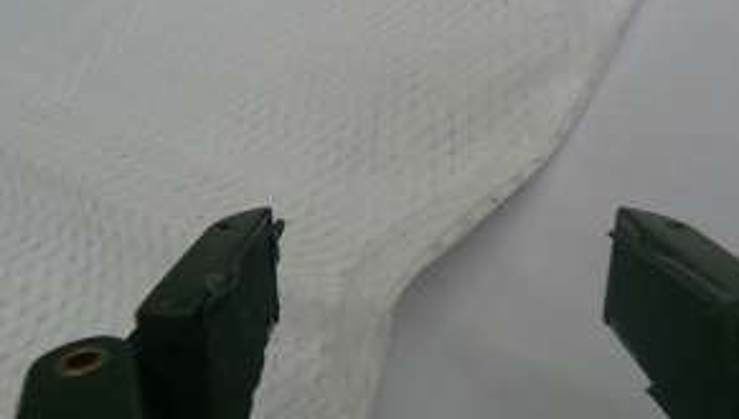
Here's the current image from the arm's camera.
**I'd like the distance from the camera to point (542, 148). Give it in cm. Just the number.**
18.0

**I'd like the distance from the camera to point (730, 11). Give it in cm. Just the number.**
20.1

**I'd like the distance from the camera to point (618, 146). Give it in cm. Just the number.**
17.8

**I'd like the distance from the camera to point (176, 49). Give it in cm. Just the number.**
23.0

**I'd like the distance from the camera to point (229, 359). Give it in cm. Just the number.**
7.8

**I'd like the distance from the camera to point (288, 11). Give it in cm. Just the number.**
23.3

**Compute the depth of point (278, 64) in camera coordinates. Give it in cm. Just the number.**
21.7

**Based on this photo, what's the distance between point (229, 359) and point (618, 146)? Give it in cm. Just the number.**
14.9

